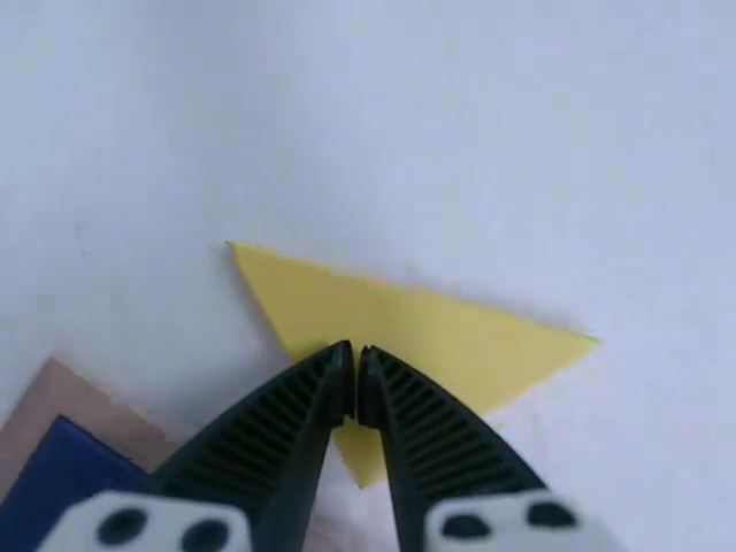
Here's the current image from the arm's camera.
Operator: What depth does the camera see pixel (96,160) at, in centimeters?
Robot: 16.8 cm
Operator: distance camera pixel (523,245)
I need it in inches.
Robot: 6.2 in
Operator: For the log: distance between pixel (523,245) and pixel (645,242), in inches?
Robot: 1.4 in
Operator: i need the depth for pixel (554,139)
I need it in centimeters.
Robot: 15.8 cm
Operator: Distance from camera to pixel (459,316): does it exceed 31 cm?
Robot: no
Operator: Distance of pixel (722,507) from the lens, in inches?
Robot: 5.8 in
